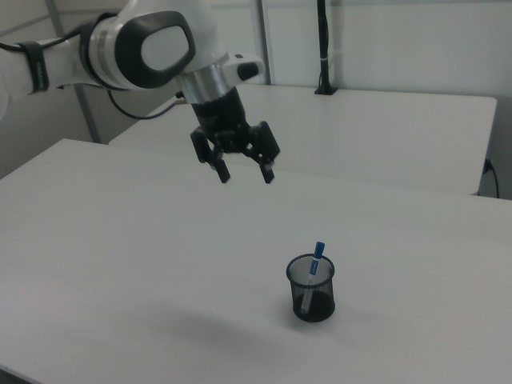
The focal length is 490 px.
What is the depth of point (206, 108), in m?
0.724
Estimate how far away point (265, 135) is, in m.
0.748
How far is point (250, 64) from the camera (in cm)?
71.3
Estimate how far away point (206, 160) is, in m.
0.837
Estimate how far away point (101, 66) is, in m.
0.639
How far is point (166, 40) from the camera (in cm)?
61.8
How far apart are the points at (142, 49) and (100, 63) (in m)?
0.074
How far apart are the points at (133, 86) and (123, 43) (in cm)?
5.9
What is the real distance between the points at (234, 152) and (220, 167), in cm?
5.9
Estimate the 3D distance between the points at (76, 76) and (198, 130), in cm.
21.4
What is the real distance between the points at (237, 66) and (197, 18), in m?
0.089
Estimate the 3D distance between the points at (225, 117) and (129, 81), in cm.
16.2
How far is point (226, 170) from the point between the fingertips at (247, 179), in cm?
4.6
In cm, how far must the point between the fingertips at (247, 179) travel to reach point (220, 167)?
5.2
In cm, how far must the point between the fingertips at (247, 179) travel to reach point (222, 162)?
5.4
